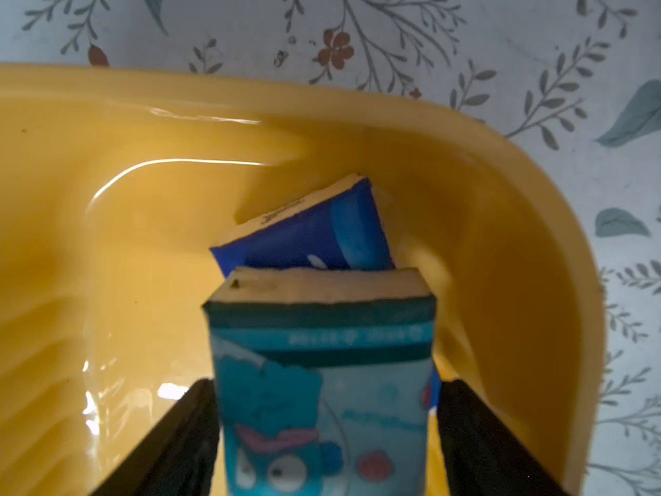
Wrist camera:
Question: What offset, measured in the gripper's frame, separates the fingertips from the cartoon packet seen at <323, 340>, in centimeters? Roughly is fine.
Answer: My fingers reach the cartoon packet seen at <323, 340> once I move 0 cm left, 3 cm up and 1 cm back.

